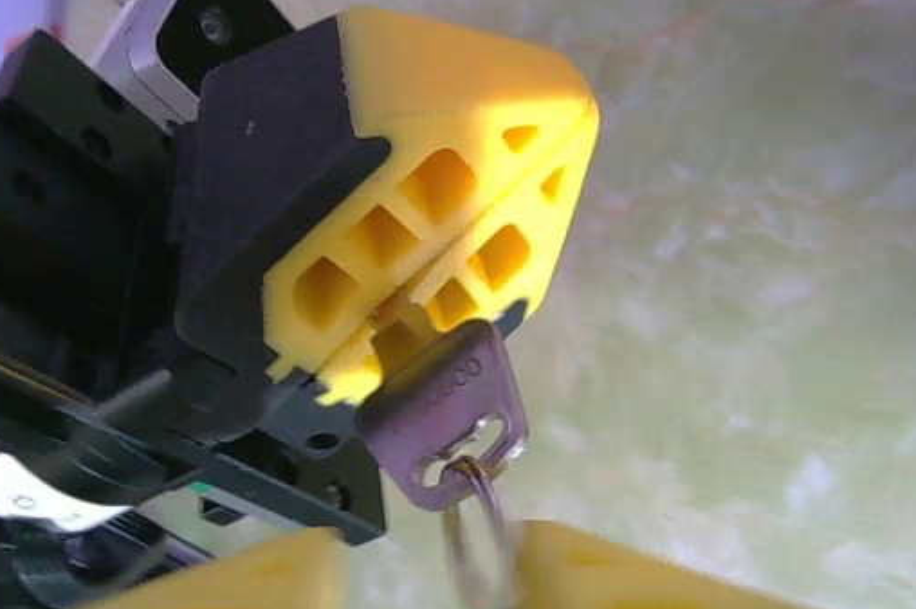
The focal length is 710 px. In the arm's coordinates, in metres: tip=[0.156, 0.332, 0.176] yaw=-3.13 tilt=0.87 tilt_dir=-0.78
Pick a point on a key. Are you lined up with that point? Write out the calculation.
Key: pixel (444, 400)
Going straight down, the gripper lands at: (759, 451)
Gap right in the image ~ 0.002 m
Gap up in the image ~ 0.020 m
Image right, in the arm's axes = (cos(yaw), sin(yaw)) = (cos(-3.13), sin(-3.13)) = (-1.000, -0.012)
Image up, in the arm's axes = (-sin(yaw), cos(yaw)) = (0.012, -1.000)
Move = gap right * image right + gap up * image up = 0.002 * (-1.000, -0.012) + 0.020 * (0.012, -1.000) = (-0.002, -0.020) m
Target = tip + move = (0.156, 0.332) + (-0.002, -0.020) = (0.154, 0.312) m
Length of the move = sqrt((-0.002)**2 + (-0.020)**2) = 0.02010 m
Lined up (within 0.02 m)? 0.02010 >= 0.02, so no
